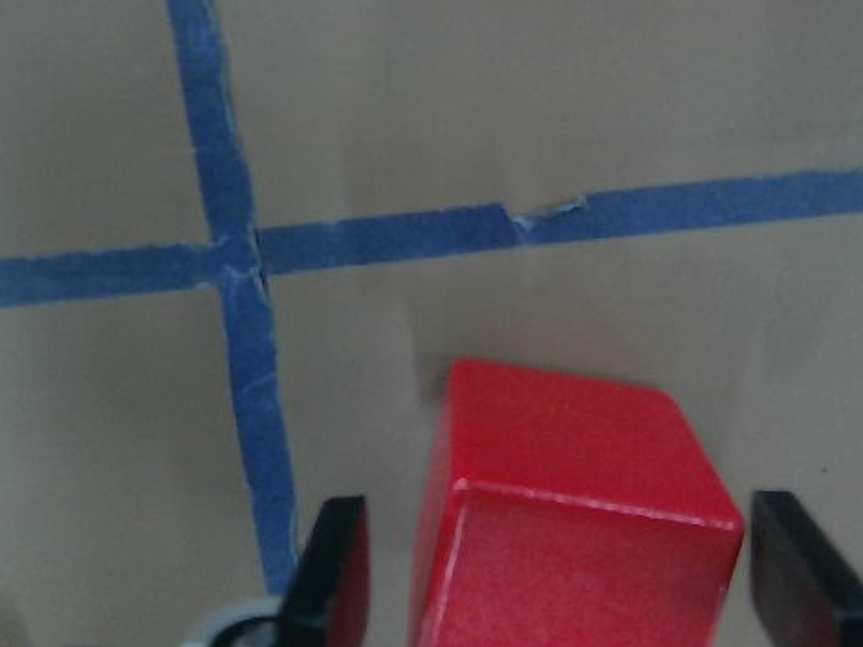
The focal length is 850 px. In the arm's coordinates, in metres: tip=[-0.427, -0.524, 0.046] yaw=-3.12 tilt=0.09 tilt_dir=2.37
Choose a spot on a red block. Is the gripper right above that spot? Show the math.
Red block: pixel (583, 526)
Where the gripper would land: (554, 531)
Offset right in the image ≈ 0.001 m
Offset up in the image ≈ 0.014 m
Image right, in the arm's axes = (cos(yaw), sin(yaw)) = (cos(-3.12), sin(-3.12)) = (-1.000, -0.022)
Image up, in the arm's axes = (-sin(yaw), cos(yaw)) = (0.022, -1.000)
Move = offset right × image right + offset up × image up = 0.001 × (-1.000, -0.022) + 0.014 × (0.022, -1.000) = (-0.001, -0.014) m
New position = tip + move = (-0.427, -0.524) + (-0.001, -0.014) = (-0.428, -0.538) m
Distance to move = √((-0.001)² + (-0.014)²) = 0.014 m
Lined up (within 0.02 m)? 0.014 < 0.02, so yes
